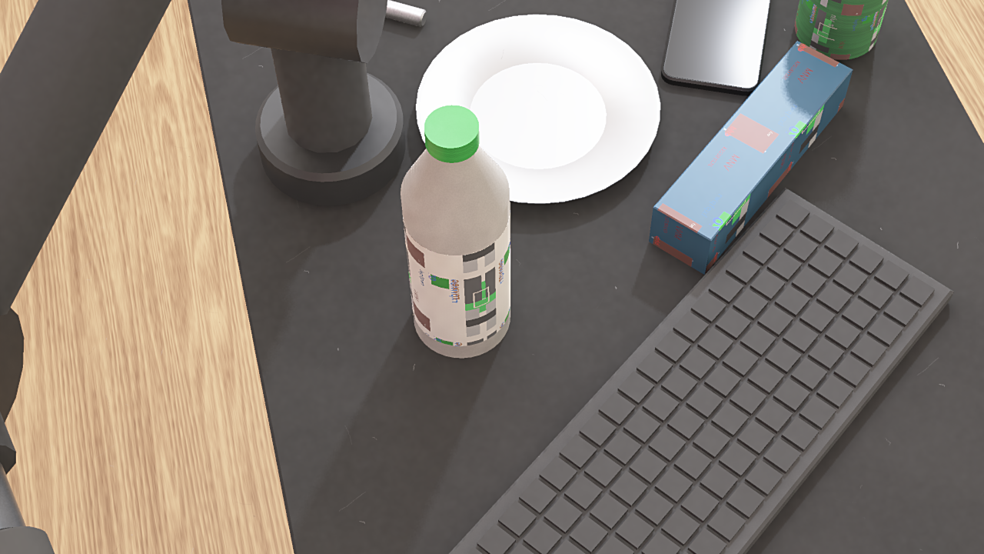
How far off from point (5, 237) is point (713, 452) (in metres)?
0.422

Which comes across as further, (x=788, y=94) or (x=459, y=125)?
(x=788, y=94)

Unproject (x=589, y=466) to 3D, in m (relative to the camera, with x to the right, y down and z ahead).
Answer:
(0.058, 0.113, 0.899)

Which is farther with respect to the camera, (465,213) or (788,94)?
(788,94)

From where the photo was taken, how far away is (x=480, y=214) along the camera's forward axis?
846mm

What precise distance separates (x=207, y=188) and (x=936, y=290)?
1177 millimetres

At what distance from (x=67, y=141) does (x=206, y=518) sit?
0.987 metres

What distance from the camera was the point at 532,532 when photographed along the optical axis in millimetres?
877

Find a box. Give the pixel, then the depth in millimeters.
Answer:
(749, 157), 996 millimeters

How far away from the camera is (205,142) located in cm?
198.4

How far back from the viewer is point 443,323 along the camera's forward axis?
929 millimetres

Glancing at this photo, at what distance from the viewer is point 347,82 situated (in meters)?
0.962

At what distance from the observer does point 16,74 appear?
0.760 metres

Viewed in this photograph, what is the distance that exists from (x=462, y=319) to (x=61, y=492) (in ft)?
3.086

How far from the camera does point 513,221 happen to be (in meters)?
1.019

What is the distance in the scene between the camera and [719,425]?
914 millimetres

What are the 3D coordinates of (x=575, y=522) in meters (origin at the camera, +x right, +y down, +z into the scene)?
(0.049, 0.143, 0.882)

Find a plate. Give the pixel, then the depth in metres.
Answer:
[548,102], 1.071 metres

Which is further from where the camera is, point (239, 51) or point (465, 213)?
point (239, 51)
